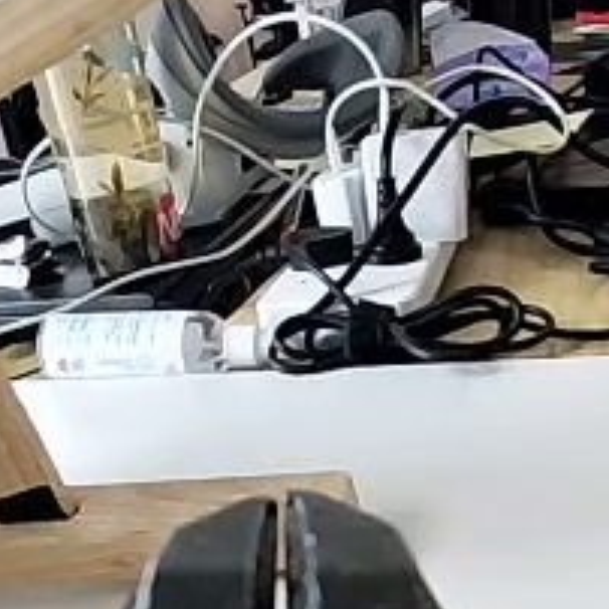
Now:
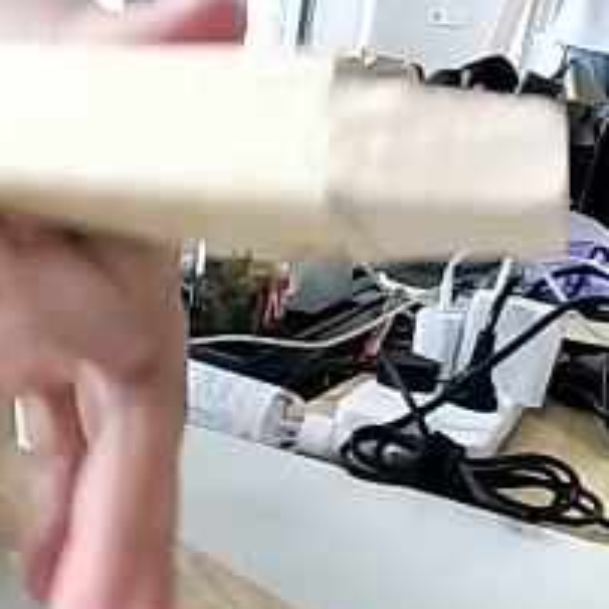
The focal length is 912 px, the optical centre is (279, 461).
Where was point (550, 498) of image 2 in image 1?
[495, 329]
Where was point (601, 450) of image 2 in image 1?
[545, 260]
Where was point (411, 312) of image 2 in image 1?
[310, 184]
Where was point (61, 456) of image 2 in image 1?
moved
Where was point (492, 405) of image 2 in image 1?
[415, 252]
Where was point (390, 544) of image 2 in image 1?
[337, 431]
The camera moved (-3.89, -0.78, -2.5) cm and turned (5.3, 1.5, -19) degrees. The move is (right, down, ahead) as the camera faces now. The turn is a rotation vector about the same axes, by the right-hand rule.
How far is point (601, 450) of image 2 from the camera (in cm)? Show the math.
Match in image 1: (545, 260)
Lens distortion: small
Corrected for the turn = (545, 260) rotated by (-5.3, -1.5, 19) degrees = (553, 438)
Parallax in x = 553 - 601 = -48 px
Pixels from centre = 553 - 279 = 274 px
Depth = (focal length · move right - pixels from centre · move ahead) / parallax = (912 · (-3.89) - 274 · (-2.5)) / (-48) = (-3547.68 - (-685)) / (-48) = -2862.68 / (-48) = 59.6 cm
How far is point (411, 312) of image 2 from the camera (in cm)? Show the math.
Match in image 1: (310, 184)
Lens distortion: small
Corrected for the turn = (310, 184) rotated by (-5.3, -1.5, 19) degrees = (359, 293)
Parallax in x = 359 - 411 = -52 px
Pixels from centre = 359 - 279 = 80 px
Depth = (focal length · move right - pixels from centre · move ahead) / parallax = (912 · (-3.89) - 80 · (-2.5)) / (-52) = (-3547.68 - (-200)) / (-52) = -3347.68 / (-52) = 64.4 cm
